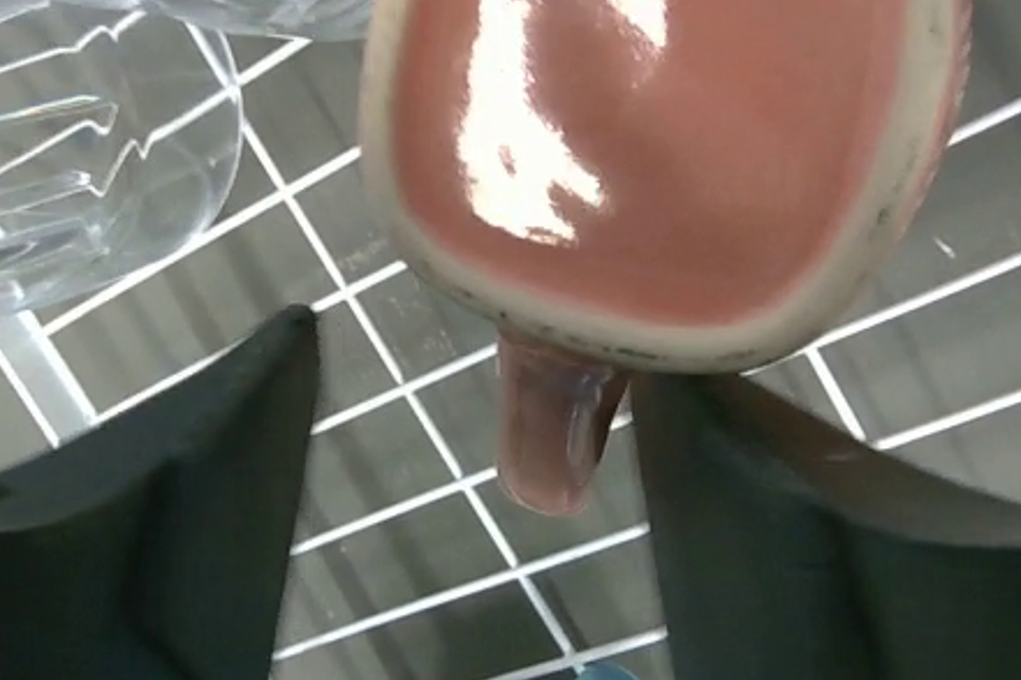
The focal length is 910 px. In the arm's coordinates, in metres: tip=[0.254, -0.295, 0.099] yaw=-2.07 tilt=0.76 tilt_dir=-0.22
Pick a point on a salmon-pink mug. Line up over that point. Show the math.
Salmon-pink mug: at (665, 58)
Going straight down, the gripper lands at: (556, 239)
Error right in the image ≈ 0.034 m
Error up in the image ≈ 0.042 m
Image right, in the arm's axes = (cos(yaw), sin(yaw)) = (cos(-2.07), sin(-2.07)) = (-0.479, -0.878)
Image up, in the arm's axes = (-sin(yaw), cos(yaw)) = (0.878, -0.479)
Move = error right × image right + error up × image up = 0.034 × (-0.479, -0.878) + 0.042 × (0.878, -0.479) = (0.021, -0.050) m
Target = tip + move = (0.254, -0.295) + (0.021, -0.050) = (0.275, -0.345) m
Distance to move = √(0.021² + (-0.050)²) = 0.054 m
Lined up to begin with (within 0.02 m)? 0.054 ≥ 0.02, so no
